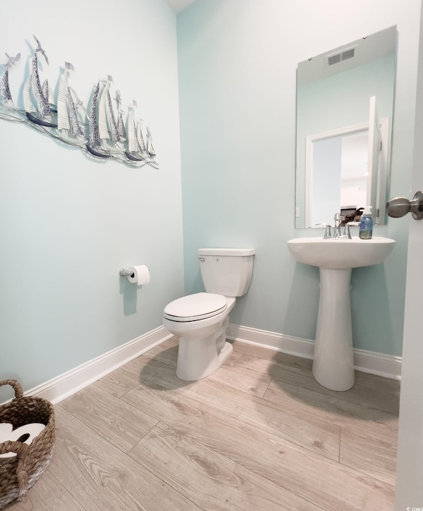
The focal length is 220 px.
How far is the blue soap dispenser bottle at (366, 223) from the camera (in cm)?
114.7
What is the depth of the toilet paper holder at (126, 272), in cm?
139.3
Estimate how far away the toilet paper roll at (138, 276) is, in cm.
139.3
